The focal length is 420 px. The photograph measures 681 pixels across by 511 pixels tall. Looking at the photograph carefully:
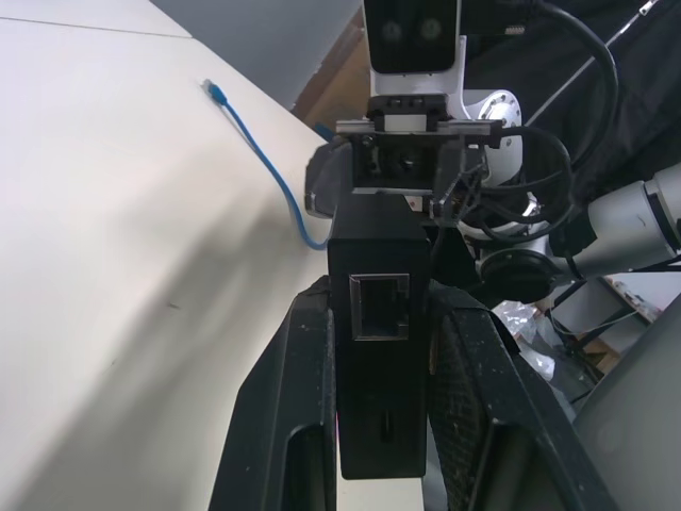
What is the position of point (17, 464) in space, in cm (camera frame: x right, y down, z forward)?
(-10.9, 7.0, 14.1)

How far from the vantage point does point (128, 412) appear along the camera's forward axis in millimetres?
177

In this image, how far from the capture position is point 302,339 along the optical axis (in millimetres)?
73

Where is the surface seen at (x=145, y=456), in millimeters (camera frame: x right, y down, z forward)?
(-79, 81, 169)

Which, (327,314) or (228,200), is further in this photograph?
(228,200)

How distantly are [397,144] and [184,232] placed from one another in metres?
0.17

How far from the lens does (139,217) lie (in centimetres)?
27.4

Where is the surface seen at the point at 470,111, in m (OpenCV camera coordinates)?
(0.086, -0.097, 0.278)

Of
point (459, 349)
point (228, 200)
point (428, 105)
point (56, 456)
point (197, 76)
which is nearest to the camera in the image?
point (459, 349)

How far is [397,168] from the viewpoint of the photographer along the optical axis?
0.20m

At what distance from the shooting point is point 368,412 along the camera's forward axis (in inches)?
3.49

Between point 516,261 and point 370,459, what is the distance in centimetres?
31.8

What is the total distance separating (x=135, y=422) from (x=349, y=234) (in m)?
0.15

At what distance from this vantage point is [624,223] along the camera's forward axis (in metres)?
0.34

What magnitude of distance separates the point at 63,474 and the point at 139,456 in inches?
1.07

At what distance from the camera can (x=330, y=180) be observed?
0.582 feet

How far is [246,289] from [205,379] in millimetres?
85

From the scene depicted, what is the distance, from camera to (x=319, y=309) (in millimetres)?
82

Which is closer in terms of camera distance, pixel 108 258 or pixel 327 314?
pixel 327 314

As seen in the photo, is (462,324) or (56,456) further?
(56,456)

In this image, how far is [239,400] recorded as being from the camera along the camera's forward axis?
0.210ft

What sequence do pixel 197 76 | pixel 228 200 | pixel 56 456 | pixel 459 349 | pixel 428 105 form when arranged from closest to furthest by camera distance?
pixel 459 349 < pixel 56 456 < pixel 428 105 < pixel 228 200 < pixel 197 76

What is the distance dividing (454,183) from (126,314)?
171 millimetres
